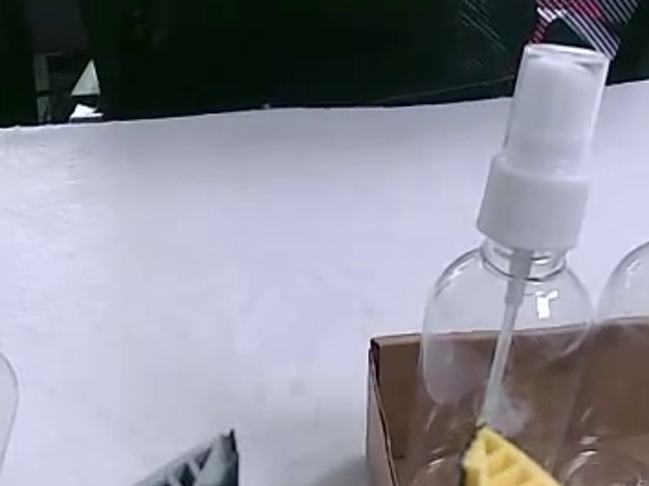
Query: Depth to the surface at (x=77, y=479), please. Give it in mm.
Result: roughly 268 mm
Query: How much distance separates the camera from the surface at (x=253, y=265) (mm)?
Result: roughly 363 mm
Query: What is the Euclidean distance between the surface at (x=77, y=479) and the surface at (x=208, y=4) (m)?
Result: roughly 0.401 m
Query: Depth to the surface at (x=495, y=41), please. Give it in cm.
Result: roughly 61.2 cm
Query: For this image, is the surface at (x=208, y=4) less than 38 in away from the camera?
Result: yes
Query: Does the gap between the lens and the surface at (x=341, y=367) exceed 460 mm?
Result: no
